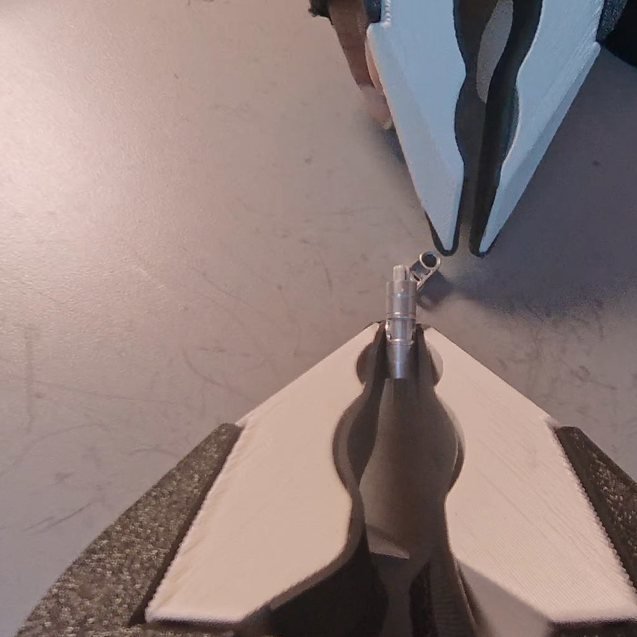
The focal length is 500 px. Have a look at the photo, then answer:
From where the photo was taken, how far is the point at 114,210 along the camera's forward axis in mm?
177

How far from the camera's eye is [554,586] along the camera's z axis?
0.059 m

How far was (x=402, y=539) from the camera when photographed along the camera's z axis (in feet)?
0.450

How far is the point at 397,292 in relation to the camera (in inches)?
5.39

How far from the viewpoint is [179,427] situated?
0.149 m

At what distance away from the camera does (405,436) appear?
15.0 centimetres

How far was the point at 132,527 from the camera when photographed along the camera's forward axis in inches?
3.08

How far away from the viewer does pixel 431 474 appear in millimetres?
145

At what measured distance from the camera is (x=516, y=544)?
65 mm
